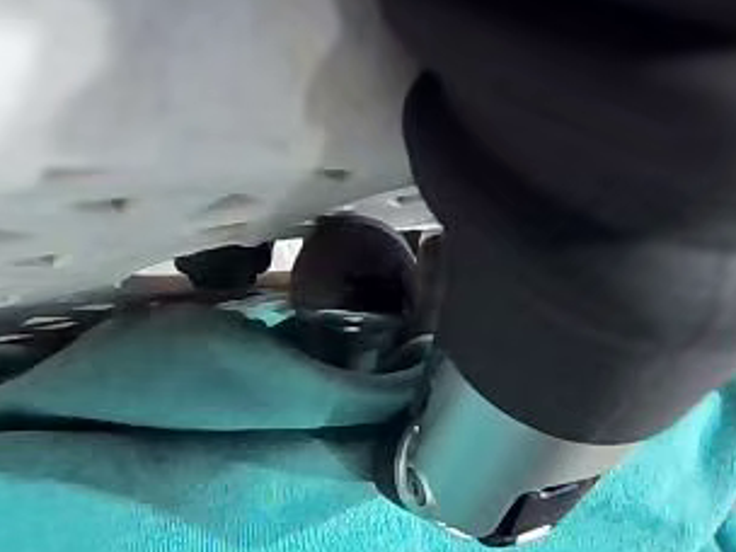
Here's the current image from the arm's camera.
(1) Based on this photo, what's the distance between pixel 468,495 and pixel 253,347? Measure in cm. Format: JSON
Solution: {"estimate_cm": 4}
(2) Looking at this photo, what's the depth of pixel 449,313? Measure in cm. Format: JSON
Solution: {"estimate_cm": 8}
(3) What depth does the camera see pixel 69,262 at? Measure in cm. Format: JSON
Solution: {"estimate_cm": 9}
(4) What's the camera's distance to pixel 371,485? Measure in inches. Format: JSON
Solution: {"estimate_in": 4}
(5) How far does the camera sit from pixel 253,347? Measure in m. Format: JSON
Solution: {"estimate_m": 0.10}
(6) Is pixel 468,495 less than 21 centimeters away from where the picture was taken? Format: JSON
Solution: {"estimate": true}
